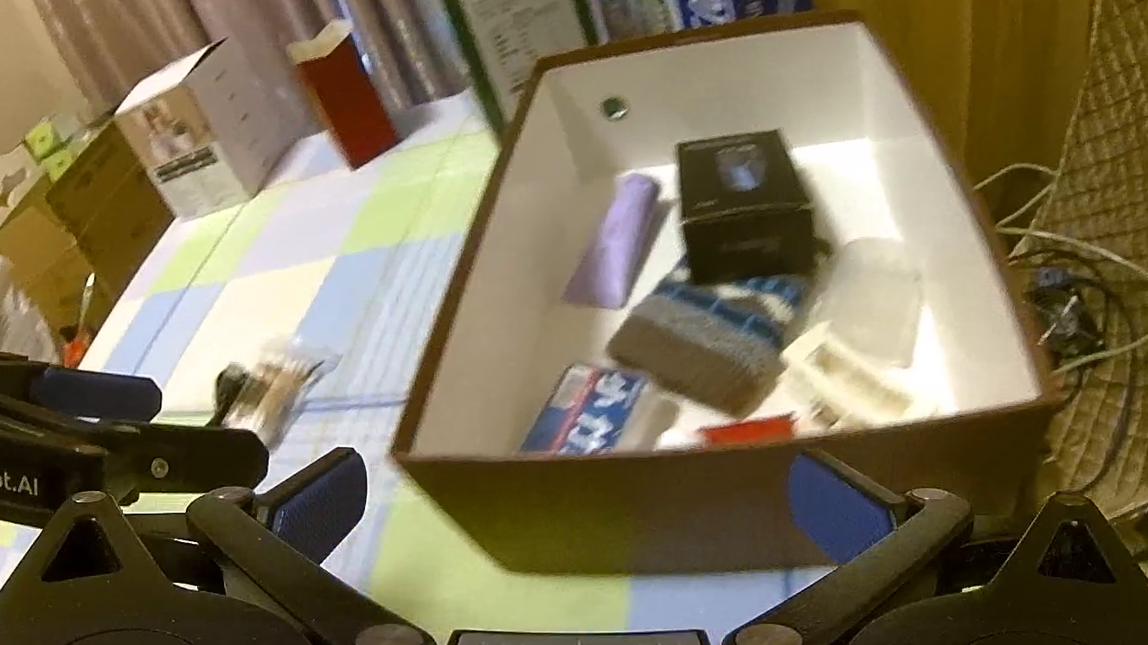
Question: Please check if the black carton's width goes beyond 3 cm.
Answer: yes

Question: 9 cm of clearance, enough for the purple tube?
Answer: yes

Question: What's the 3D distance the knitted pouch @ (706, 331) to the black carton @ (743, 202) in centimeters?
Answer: Roughly 7.6 cm.

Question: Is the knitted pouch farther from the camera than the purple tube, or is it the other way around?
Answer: Probably the purple tube.

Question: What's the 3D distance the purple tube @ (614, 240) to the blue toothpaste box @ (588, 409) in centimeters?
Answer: Best guess: 14.9 cm.

